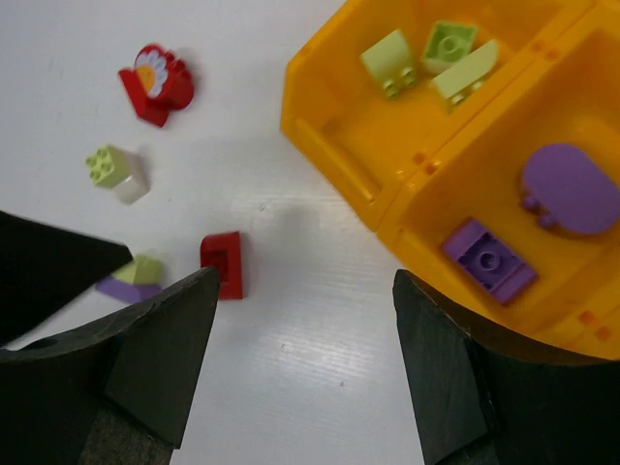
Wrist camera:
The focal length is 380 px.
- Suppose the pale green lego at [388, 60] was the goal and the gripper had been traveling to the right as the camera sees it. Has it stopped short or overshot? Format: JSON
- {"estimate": "stopped short"}
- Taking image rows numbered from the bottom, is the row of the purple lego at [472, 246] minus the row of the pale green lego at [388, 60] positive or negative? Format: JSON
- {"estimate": "negative"}
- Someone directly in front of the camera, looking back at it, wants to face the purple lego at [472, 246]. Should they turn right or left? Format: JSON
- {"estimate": "left"}
